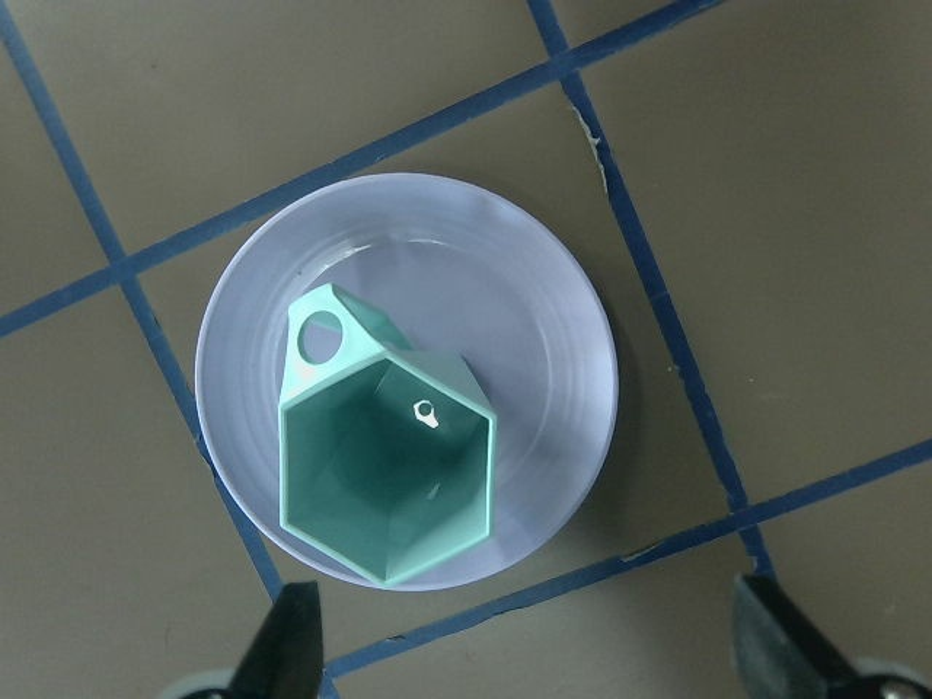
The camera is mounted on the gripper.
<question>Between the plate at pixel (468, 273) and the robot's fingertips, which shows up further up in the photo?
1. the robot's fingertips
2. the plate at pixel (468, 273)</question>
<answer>2</answer>
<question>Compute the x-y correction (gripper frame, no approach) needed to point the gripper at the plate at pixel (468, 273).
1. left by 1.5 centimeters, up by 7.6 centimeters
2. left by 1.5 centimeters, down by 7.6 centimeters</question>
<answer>1</answer>
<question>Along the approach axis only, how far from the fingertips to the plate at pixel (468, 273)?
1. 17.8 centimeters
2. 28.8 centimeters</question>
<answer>1</answer>
